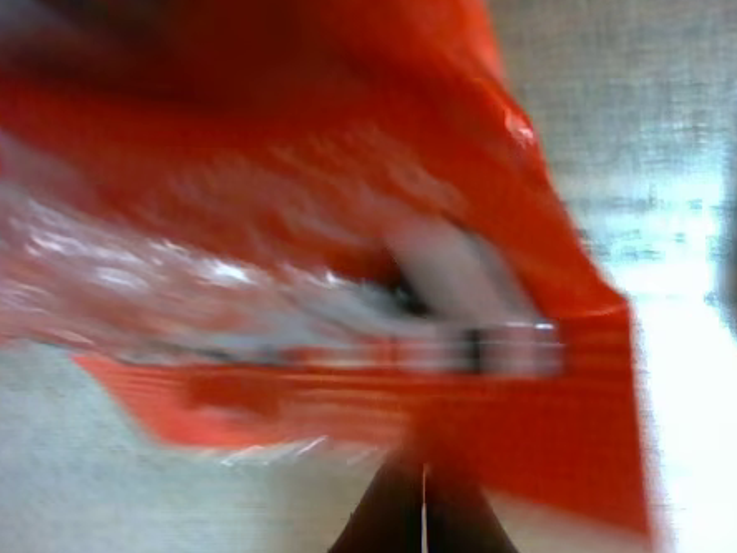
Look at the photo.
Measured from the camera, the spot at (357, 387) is 119 millimeters away.
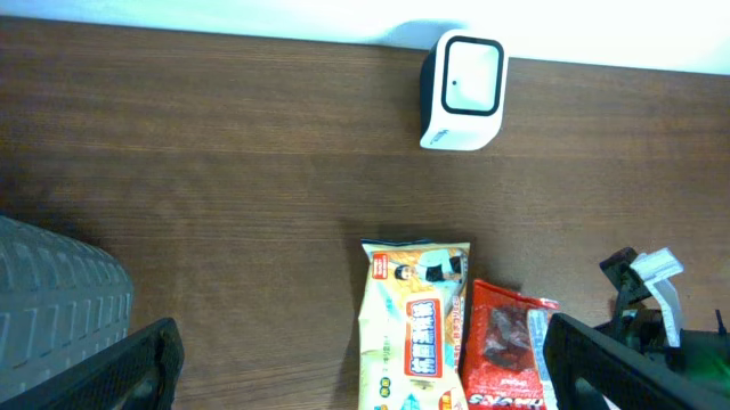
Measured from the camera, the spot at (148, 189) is 408 millimeters away.
